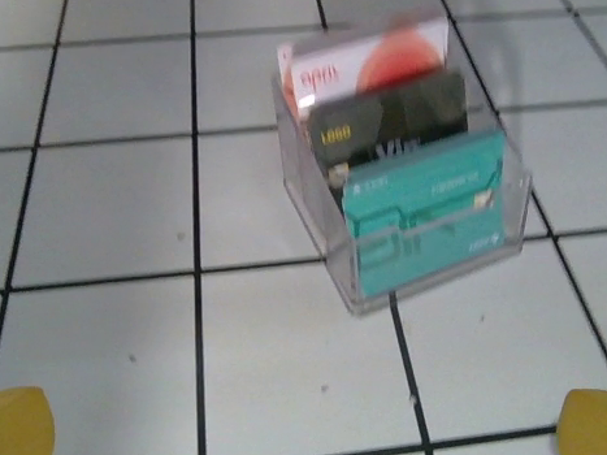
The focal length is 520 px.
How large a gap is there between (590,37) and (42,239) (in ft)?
1.348

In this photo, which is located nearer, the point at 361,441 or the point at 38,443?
the point at 38,443

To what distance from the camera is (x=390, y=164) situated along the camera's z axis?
24.6 centimetres

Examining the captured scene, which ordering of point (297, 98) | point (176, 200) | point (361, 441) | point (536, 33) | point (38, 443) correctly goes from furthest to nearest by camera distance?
point (536, 33) > point (176, 200) > point (297, 98) > point (361, 441) > point (38, 443)

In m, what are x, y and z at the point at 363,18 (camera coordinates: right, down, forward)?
(0.046, -0.161, 0.396)

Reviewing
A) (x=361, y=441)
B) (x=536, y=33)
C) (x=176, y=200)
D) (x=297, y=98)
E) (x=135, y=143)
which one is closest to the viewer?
(x=361, y=441)

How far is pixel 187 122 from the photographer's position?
1.090 ft

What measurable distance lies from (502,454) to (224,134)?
0.768 feet

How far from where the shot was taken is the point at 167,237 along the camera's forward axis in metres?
0.285

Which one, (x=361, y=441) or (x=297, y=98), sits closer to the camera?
(x=361, y=441)

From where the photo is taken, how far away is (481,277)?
0.276 m

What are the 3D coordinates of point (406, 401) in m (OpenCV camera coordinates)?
(0.048, 0.081, 0.239)

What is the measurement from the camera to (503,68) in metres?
0.369

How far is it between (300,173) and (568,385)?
0.550 ft

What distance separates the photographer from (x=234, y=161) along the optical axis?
0.315 m

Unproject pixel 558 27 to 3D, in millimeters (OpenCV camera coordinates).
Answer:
(197, -154, 396)

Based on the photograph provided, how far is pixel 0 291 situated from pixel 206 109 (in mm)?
164

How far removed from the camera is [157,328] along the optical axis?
256 mm

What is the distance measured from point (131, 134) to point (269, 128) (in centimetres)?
8.8

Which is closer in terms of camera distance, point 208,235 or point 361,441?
point 361,441

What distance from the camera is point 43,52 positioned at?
0.367 metres

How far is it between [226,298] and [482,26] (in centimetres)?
29.1

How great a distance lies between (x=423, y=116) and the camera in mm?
265
